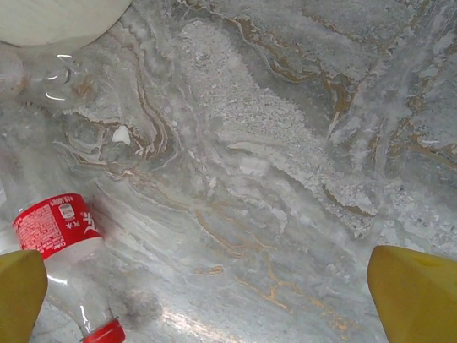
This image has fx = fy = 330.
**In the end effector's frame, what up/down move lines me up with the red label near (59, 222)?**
The gripper should go 103 millimetres down.

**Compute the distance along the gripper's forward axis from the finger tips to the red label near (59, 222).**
Approx. 145 millimetres.

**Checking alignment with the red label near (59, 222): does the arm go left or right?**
Going by the photo, left.

